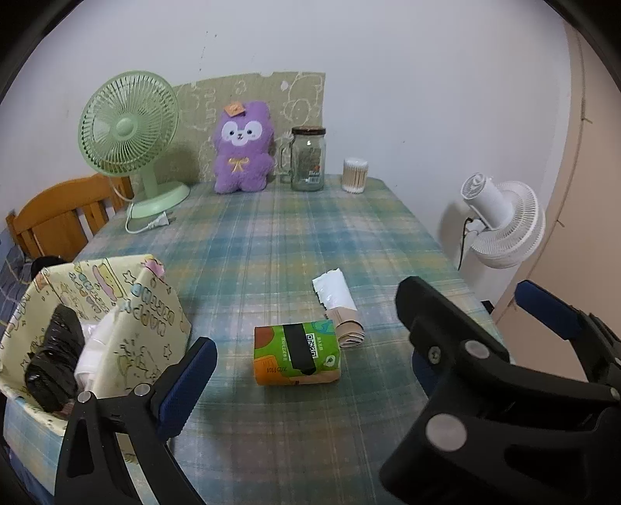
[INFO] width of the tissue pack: 7.1 cm
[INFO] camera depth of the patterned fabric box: 14.2 cm
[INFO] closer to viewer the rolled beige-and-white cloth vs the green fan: the rolled beige-and-white cloth
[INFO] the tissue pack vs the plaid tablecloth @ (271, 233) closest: the tissue pack
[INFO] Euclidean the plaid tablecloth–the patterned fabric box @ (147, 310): 25.3 cm
